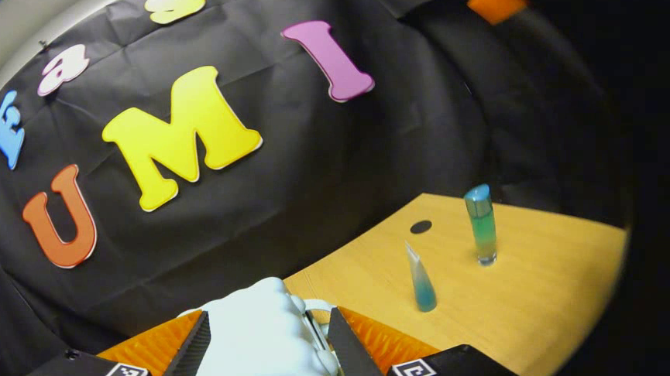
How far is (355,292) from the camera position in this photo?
16.79 inches

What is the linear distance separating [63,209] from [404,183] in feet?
3.040

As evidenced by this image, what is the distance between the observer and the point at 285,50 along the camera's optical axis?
52.0 centimetres

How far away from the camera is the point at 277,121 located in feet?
1.671

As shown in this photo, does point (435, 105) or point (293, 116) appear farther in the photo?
point (435, 105)

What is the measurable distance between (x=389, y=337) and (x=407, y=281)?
1.118 feet

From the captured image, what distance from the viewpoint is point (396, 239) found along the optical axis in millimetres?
546

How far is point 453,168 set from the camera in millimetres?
669

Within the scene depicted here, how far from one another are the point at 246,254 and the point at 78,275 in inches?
19.73

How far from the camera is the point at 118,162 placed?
1.305 ft

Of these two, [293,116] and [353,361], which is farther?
[293,116]

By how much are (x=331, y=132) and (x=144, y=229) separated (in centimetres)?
50.0

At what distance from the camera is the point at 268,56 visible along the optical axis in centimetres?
50.7

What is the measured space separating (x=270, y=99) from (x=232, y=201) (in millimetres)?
273

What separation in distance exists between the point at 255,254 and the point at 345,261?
20.6 centimetres

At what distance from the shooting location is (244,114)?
1.599ft

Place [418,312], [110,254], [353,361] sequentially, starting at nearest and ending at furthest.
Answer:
[353,361], [418,312], [110,254]

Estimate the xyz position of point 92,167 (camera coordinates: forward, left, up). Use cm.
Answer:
(37.3, 56.9, 7.7)

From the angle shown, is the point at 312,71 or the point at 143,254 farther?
the point at 312,71

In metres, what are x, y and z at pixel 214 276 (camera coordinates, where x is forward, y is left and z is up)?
(0.475, 0.266, -0.231)

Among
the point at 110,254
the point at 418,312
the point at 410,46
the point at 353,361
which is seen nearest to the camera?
the point at 353,361

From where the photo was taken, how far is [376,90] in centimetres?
59.2

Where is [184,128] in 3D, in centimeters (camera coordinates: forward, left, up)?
(44.6, 31.4, 15.6)
